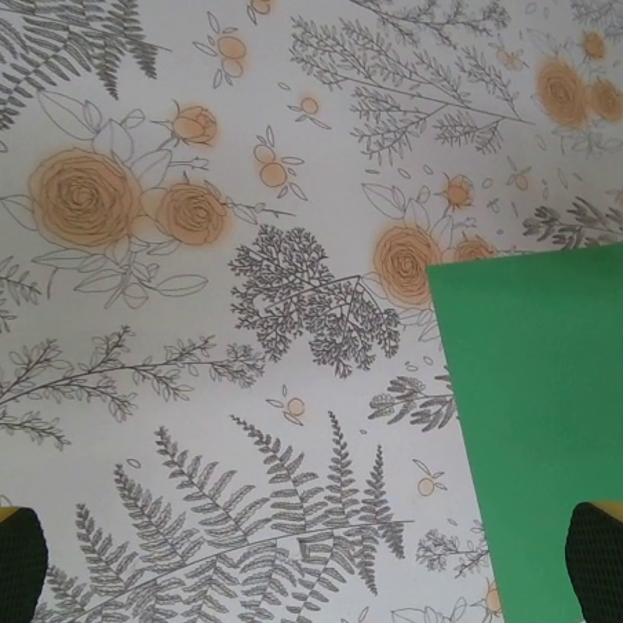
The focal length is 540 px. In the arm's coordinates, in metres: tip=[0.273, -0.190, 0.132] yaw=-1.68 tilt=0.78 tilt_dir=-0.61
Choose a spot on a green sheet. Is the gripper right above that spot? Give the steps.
Green sheet: at (579, 405)
Going straight down, the gripper lands at: (167, 486)
Gap right in the picture ≈ 0.221 m
Gap up in the picture ≈ 0.033 m
Picture right, in the arm's axes = (cos(yaw), sin(yaw)) = (cos(-1.68), sin(-1.68)) = (-0.109, -0.994)
Picture up, in the arm's axes = (-sin(yaw), cos(yaw)) = (0.994, -0.109)
Move = gap right × picture right + gap up × picture up = 0.221 × (-0.109, -0.994) + 0.033 × (0.994, -0.109) = (0.009, -0.223) m
Target = tip + move = (0.273, -0.190) + (0.009, -0.223) = (0.282, -0.413) m
Distance to move = √(0.009² + (-0.223)²) = 0.223 m
Lined up (within 0.02 m)? 0.223 ≥ 0.02, so no
